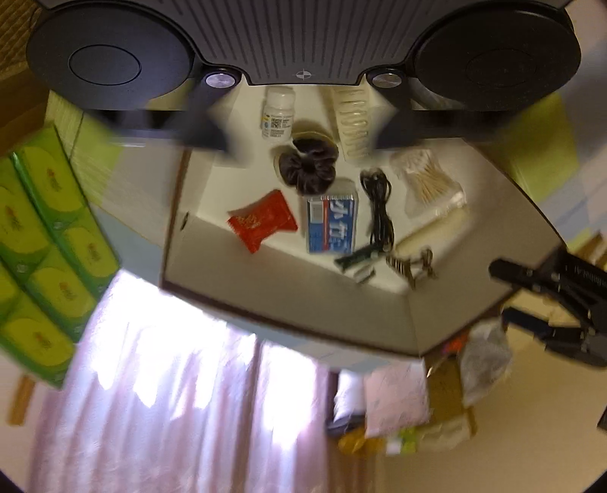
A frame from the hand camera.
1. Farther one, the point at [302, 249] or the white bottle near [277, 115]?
The point at [302, 249].
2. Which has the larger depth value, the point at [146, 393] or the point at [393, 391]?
The point at [393, 391].
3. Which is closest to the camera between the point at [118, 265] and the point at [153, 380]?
The point at [118, 265].
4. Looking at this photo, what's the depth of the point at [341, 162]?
10.7 in.
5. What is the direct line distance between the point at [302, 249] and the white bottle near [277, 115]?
6.8 in.
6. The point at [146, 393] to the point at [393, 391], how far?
41.2 in.
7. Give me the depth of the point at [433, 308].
13.4 in.
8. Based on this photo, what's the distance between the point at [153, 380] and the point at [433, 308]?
44.0 in.
